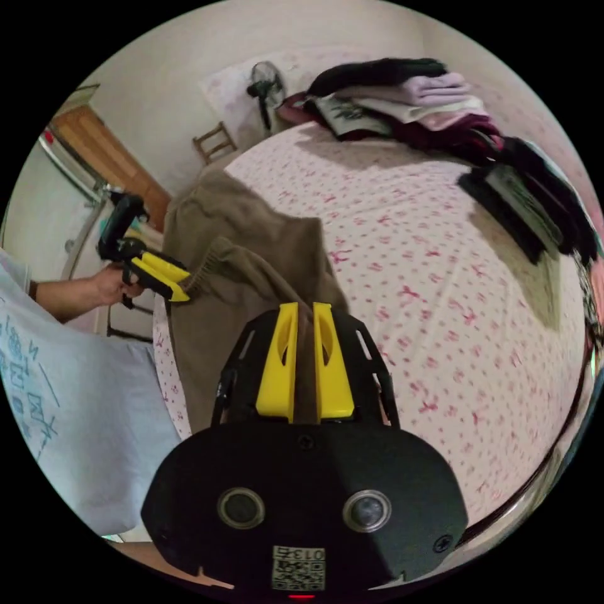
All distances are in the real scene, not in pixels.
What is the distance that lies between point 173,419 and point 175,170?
195.8 cm

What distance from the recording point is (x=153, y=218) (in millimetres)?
906

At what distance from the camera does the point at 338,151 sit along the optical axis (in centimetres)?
35.0

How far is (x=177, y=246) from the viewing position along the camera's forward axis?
1.025 feet

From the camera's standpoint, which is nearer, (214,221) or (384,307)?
(384,307)

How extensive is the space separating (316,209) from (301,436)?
32.8cm

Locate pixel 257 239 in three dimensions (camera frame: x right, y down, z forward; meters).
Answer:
(-0.074, -0.108, 0.266)

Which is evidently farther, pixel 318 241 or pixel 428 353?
pixel 318 241

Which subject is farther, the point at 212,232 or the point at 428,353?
the point at 212,232

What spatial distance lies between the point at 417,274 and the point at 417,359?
0.378 feet

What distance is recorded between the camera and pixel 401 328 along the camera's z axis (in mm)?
200

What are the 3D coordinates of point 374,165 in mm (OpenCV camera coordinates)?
(161, -319, 305)

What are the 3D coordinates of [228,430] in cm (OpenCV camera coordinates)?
(-2.5, 4.0, 4.7)

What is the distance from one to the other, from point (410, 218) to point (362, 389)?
29.9cm

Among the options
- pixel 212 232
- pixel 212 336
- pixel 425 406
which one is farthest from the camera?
pixel 212 232

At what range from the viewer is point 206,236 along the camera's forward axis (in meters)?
0.305

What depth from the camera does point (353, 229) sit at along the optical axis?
260mm

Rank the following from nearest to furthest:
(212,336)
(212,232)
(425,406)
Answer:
(425,406), (212,336), (212,232)

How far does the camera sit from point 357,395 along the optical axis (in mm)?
64

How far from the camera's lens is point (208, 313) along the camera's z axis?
0.828 ft

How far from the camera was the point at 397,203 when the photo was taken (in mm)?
258

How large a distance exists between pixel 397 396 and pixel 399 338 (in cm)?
7.0

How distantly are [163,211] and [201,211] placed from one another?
132.3 cm
